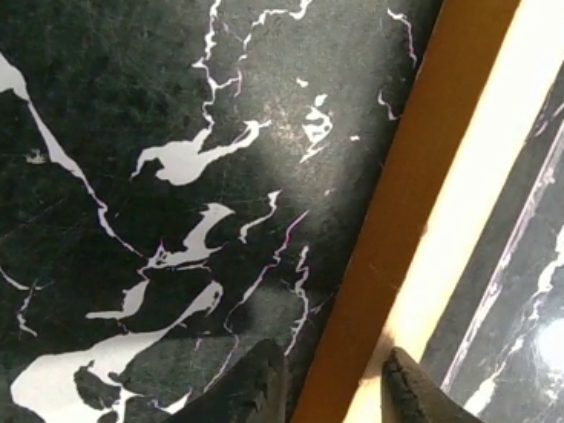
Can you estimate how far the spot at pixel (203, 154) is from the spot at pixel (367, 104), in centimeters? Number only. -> 3.4
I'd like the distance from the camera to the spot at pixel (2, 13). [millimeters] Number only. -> 102
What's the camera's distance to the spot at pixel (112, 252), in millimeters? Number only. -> 130
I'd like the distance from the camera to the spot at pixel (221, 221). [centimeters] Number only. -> 13.5
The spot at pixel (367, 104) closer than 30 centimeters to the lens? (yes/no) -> Yes
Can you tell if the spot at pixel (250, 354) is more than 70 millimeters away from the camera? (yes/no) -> Yes
